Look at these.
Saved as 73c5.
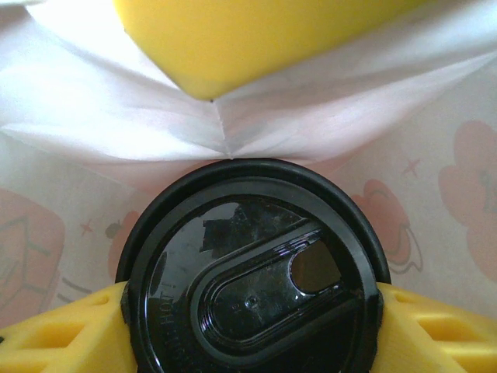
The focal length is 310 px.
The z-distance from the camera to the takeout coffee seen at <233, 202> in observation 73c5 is 8.8 cm.
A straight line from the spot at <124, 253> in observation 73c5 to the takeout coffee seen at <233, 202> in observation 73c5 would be 3.7 cm long.
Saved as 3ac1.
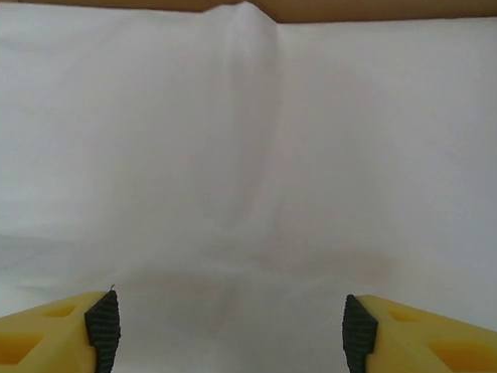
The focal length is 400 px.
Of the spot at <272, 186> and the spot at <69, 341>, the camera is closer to the spot at <69, 341>.
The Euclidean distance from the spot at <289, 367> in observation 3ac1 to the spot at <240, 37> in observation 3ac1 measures 10.8 cm.
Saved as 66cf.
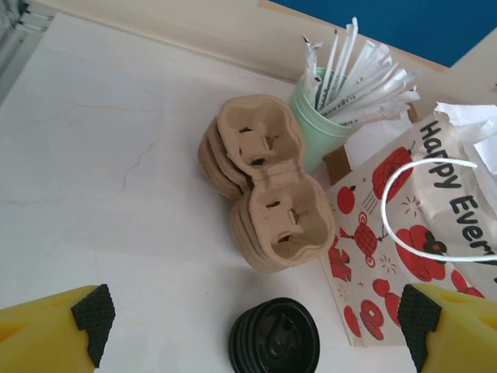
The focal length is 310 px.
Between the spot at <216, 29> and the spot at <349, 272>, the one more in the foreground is the spot at <349, 272>.
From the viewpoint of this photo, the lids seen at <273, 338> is 34.6 cm away.
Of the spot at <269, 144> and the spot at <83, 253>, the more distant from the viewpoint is the spot at <269, 144>.
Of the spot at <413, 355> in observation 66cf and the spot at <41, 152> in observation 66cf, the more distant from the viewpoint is the spot at <41, 152> in observation 66cf.
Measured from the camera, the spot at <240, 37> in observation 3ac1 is 14.0 cm away.
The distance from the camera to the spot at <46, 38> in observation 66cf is 48.9 cm.
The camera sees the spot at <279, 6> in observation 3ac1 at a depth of 14.7 cm.
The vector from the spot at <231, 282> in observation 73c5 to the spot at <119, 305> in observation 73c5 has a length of 2.9 cm.
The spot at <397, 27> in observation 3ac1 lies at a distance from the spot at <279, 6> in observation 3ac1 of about 4.4 cm.
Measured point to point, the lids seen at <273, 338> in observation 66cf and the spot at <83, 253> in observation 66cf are 24.6 cm apart.
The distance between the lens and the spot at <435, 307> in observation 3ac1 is 11.9 cm.
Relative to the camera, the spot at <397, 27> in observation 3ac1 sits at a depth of 14.6 cm.
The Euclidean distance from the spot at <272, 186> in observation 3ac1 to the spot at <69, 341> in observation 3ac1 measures 7.7 cm.
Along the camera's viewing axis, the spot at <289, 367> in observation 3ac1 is 11.3 cm out.
